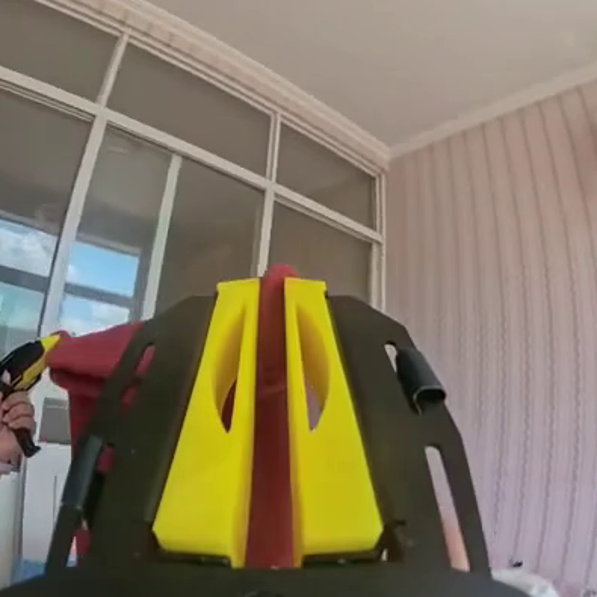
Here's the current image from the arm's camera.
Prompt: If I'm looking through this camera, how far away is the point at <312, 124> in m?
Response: Its depth is about 2.30 m.

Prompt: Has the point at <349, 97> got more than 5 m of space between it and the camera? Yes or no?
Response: no

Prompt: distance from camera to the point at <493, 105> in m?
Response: Close to 2.05 m.

